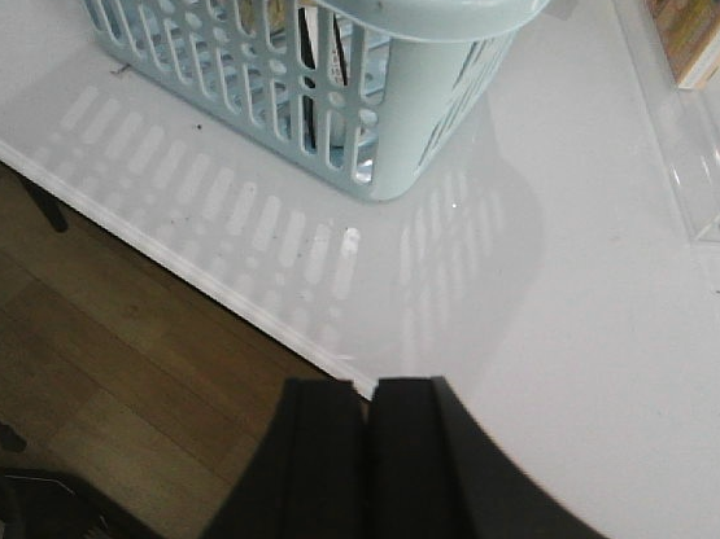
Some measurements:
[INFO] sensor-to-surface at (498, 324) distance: 390 millimetres
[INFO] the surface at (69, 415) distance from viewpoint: 1076 millimetres
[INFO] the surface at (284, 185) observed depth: 420 millimetres
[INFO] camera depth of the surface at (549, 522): 72 millimetres
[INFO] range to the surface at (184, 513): 1022 millimetres
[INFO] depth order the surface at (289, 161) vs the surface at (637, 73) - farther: the surface at (637, 73)
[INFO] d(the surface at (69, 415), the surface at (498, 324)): 915 millimetres
